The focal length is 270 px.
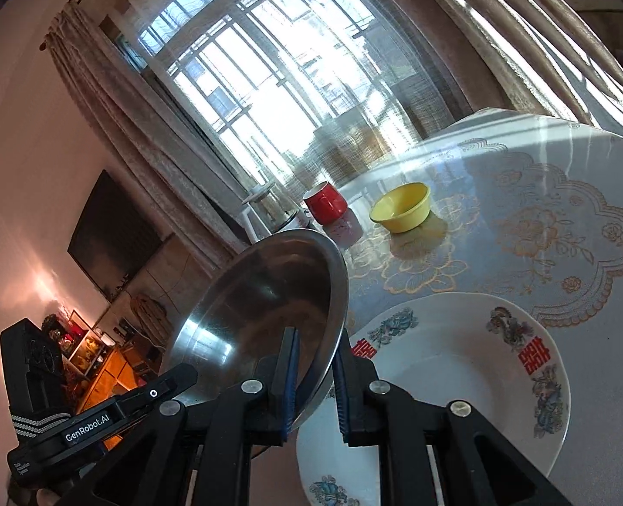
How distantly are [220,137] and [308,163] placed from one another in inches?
16.30

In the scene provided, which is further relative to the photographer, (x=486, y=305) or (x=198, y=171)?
(x=198, y=171)

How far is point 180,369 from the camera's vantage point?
168 millimetres

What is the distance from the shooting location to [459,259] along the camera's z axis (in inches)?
11.40

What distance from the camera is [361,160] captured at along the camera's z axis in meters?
1.052

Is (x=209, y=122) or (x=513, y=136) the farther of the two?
(x=209, y=122)

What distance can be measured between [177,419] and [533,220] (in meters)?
0.373

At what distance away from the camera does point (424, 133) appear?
3.114 feet

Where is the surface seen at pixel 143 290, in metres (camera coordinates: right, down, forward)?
(-1.189, 0.255, 1.616)

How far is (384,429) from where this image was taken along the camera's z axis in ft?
0.196

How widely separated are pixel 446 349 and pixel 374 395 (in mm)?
148

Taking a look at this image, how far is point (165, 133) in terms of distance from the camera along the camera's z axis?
3.127 ft

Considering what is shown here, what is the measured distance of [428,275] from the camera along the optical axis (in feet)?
1.008

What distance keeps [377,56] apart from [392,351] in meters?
1.091

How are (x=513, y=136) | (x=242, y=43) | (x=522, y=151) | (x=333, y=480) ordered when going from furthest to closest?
1. (x=242, y=43)
2. (x=513, y=136)
3. (x=522, y=151)
4. (x=333, y=480)

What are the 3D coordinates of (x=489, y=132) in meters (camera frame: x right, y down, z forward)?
(0.430, -0.297, 0.495)

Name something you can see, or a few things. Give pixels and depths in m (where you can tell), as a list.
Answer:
- steel basin (268,304): 0.198 m
- yellow bowl (401,207)
- white patterned plate (451,378): 0.167 m

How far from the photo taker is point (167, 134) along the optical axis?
3.141 feet
